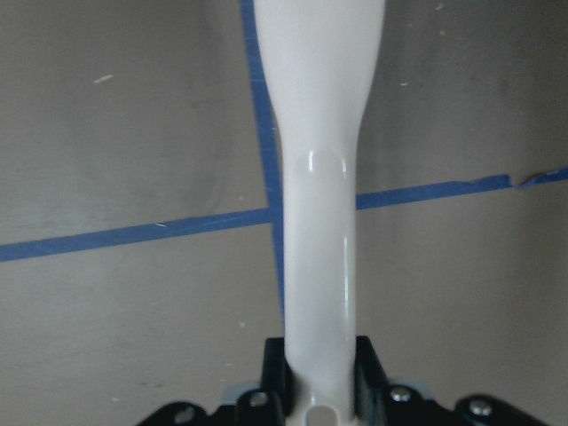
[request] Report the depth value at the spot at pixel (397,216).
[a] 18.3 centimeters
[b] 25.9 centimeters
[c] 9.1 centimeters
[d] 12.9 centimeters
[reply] b
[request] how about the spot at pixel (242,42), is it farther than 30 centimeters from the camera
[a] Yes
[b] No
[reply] b
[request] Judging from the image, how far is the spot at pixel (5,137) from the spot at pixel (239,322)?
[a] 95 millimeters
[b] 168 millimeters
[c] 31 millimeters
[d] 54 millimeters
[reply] b
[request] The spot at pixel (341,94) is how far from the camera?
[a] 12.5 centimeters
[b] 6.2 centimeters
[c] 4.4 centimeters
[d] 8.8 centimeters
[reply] a
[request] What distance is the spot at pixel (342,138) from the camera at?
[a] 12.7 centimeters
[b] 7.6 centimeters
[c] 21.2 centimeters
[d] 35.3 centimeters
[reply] a
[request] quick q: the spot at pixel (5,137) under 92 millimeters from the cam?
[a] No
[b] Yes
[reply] a
